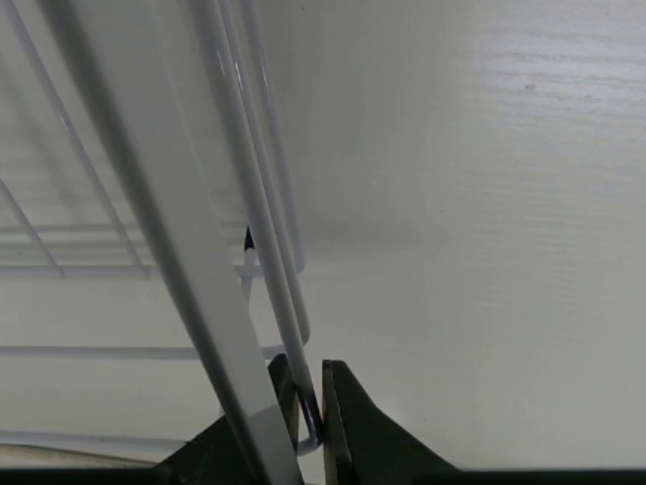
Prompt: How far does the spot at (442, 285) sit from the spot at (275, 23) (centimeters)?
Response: 10.5

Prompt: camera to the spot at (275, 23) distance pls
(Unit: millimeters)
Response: 149

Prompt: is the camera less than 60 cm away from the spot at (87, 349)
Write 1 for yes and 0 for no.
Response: 1

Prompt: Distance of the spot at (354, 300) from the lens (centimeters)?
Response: 21.6

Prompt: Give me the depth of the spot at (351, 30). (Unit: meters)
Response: 0.148

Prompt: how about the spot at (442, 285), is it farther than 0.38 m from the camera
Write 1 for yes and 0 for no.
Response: 0

